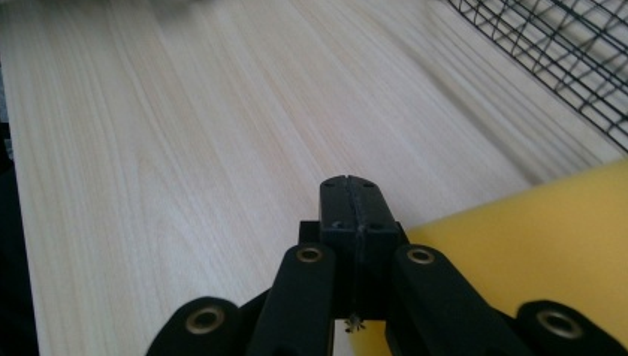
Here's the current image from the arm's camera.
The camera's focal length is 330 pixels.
> Distance of the spot at pixel (568, 201) from the lens?
About 12.8 cm.
> Order the spot at pixel (426, 183) and the spot at pixel (260, 69) by distance to the camera: which is closest?
The spot at pixel (426, 183).
> For this image, is the spot at pixel (585, 243) less than 24 cm away from the camera?
Yes.
> Given 10 cm, is the spot at pixel (36, 207) nearer the camera than that?
No.
> Please verify whether the lens is less than 10 cm from the spot at pixel (36, 154).
No.
